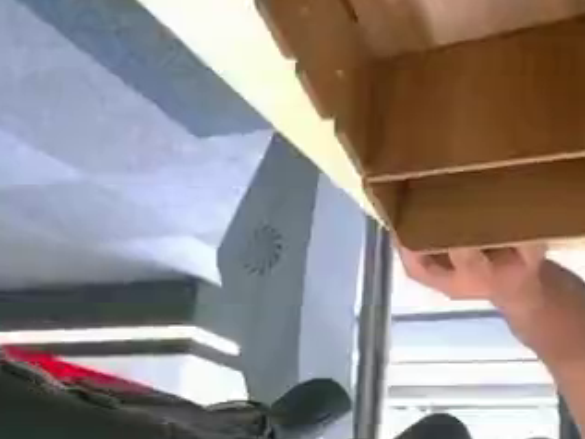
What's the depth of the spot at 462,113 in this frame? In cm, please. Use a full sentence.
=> The distance between the lens and the spot at 462,113 is 27.8 centimeters.
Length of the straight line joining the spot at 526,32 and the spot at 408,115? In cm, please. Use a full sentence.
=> The distance separating the spot at 526,32 and the spot at 408,115 is roughly 5.2 centimeters.
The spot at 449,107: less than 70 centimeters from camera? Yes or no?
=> Yes.
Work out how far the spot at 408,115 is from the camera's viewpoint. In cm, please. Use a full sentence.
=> From where the picture was taken, the spot at 408,115 is about 29.1 centimeters away.
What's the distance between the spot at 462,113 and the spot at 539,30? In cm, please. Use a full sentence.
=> As the crow flies, the spot at 462,113 to the spot at 539,30 is 4.0 centimeters.
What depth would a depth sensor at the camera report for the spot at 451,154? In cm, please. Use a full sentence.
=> By my estimate, the spot at 451,154 is 27.3 centimeters from the camera.
